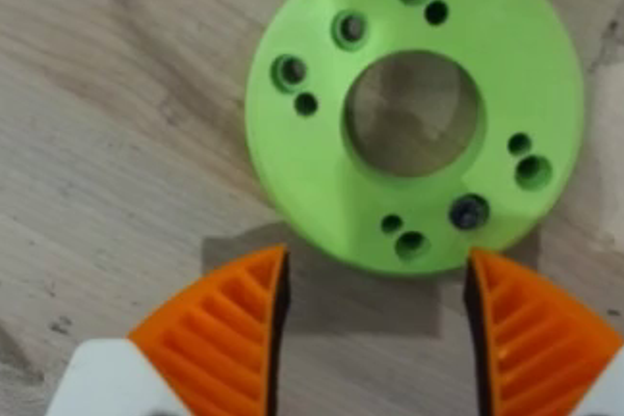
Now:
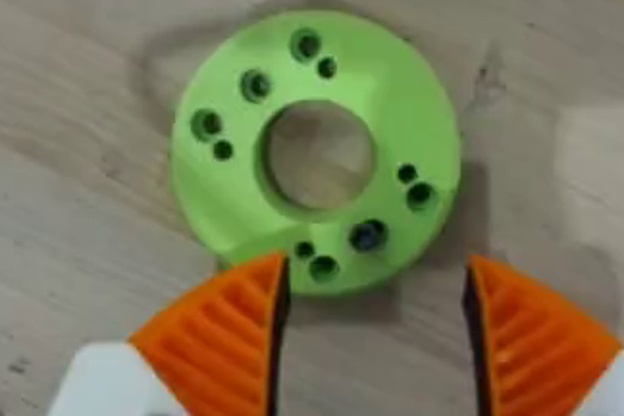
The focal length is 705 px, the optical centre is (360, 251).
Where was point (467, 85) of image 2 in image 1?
[593, 41]
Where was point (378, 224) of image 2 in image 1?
[479, 199]
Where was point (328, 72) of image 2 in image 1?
[437, 17]
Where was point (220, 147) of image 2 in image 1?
[303, 100]
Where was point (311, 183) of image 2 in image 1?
[406, 147]
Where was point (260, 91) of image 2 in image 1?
[353, 36]
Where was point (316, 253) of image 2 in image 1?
[404, 228]
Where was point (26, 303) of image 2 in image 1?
[69, 259]
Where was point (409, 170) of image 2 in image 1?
[521, 139]
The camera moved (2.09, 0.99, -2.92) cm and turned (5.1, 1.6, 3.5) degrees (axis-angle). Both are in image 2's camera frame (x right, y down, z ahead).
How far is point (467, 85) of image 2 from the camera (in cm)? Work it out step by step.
Match in image 1: (593, 41)
Lens distortion: small
With the camera's turn undone = (593, 41) rotated by (-5.1, -1.6, -3.5) degrees = (555, 96)
Disparity in x = 555 - 467 = 88 px
Pixels from centre = 555 - 360 = 195 px
Depth = (focal length · move right - pixels from centre · move ahead) / disparity = (705 · 2.09 - 195 · (-2.92)) / 88 = (1473.45 - (-569.4)) / 88 = 2042.85 / 88 = 23.2 cm
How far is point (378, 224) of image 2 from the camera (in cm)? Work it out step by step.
Match in image 1: (479, 199)
Lens distortion: small
With the camera's turn undone = (479, 199) rotated by (-5.1, -1.6, -3.5) degrees = (457, 255)
Disparity in x = 457 - 378 = 79 px
Pixels from centre = 457 - 360 = 97 px
Depth = (focal length · move right - pixels from centre · move ahead) / disparity = (705 · 2.09 - 97 · (-2.92)) / 79 = (1473.45 - (-283.24)) / 79 = 1756.69 / 79 = 22.2 cm
